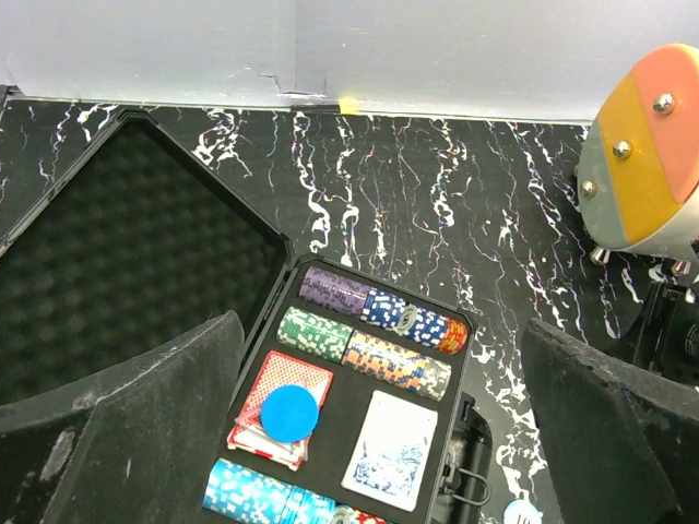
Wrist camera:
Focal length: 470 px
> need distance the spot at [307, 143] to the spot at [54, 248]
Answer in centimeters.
Measured point to point, the spot at [307, 143] and the spot at [54, 248] are 37.3 cm apart.
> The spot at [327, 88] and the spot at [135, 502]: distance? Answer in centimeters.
A string stretched from the spot at [327, 88] to the spot at [135, 502] would measure 68.1 cm.
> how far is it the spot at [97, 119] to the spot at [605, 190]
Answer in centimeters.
The straight-line distance between the spot at [97, 119] and the spot at [605, 190] is 67.3 cm.
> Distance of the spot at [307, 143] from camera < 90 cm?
Yes.
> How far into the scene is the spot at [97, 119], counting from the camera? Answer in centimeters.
The estimated depth of the spot at [97, 119] from the camera is 64.7 cm.
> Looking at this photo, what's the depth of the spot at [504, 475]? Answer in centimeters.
The spot at [504, 475] lies at roughly 48.0 cm from the camera.
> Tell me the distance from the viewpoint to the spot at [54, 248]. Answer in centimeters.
From the lens, the spot at [54, 248] is about 37.6 cm away.
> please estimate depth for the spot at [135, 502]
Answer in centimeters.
In this image, the depth of the spot at [135, 502] is roughly 9.1 cm.
